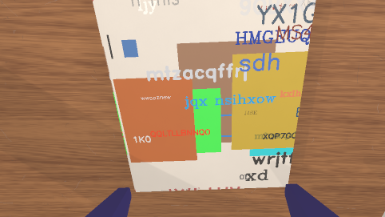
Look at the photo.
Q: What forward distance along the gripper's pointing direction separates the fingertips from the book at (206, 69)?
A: 0.103 m.
